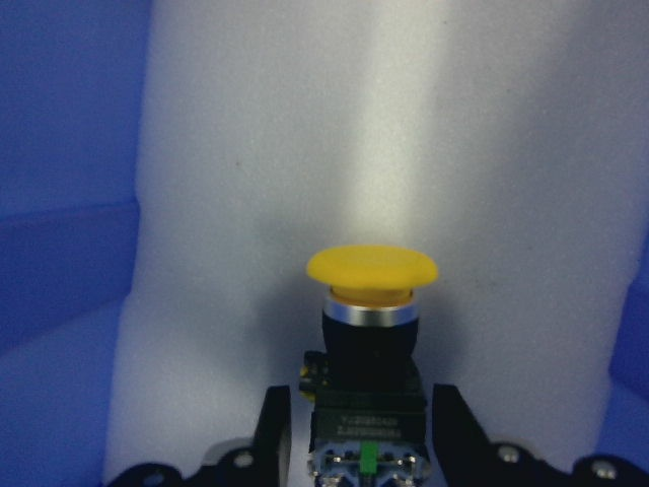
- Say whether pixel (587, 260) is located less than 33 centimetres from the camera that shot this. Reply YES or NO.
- YES
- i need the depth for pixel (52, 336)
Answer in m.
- It's about 0.127 metres away.
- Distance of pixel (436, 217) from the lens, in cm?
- Somewhere near 16.1 centimetres.
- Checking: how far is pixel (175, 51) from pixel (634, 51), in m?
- Somewhere around 0.150 metres.
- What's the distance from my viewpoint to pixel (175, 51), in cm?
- It's about 15.6 centimetres away.
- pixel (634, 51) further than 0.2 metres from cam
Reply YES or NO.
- NO
